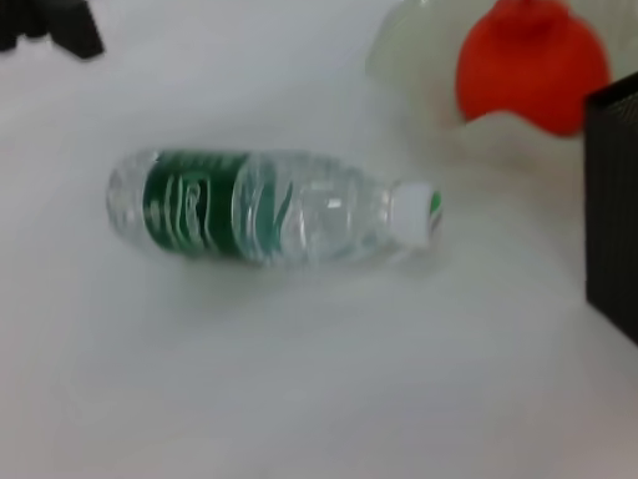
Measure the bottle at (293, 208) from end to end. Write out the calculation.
Physical size ≈ 17.9 cm
Edges: (107, 205), (440, 212)
Apparent size = sqrt((440 - 107)^2 + (212 - 205)^2) = 333 px
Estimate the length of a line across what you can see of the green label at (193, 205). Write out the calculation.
Physical size ≈ 5.5 cm
Edges: (192, 256), (195, 152)
Apparent size = sqrt((195 - 192)^2 + (256 - 152)^2) = 104 px
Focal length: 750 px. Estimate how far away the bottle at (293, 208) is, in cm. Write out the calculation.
Depth = focal length * physical size / apparent size = 750 * 17.9 / 333 = 40.3 cm
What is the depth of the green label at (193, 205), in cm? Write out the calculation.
Depth = focal length * physical size / apparent size = 750 * 5.5 / 104 = 39.7 cm
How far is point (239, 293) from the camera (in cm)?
39.7
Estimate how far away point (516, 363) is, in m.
0.325
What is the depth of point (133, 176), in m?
0.402
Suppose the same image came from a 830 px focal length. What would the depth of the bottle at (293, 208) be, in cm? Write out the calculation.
Depth = focal length * physical size / apparent size = 830 * 17.9 / 333 = 44.6 cm
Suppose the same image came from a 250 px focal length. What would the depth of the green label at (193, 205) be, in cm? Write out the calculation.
Depth = focal length * physical size / apparent size = 250 * 5.5 / 104 = 13.2 cm
